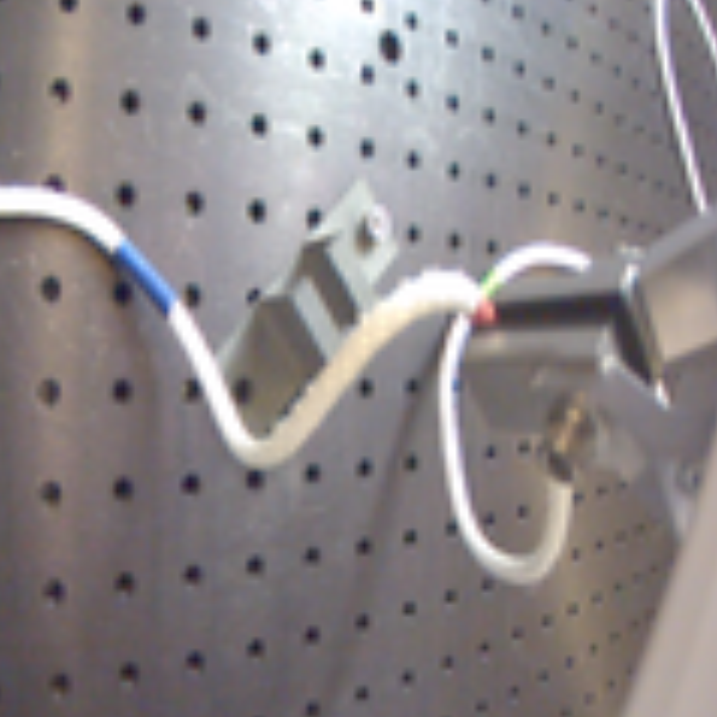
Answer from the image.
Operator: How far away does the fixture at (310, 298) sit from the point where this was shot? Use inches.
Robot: about 8.2 in
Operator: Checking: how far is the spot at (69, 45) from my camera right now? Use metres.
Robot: about 0.185 m
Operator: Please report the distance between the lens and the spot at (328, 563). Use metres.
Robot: about 0.245 m
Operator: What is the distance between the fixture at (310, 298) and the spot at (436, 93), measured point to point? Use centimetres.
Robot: about 11.5 cm
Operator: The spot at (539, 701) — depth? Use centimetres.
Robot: about 32.6 cm
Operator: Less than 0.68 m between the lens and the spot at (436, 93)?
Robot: yes
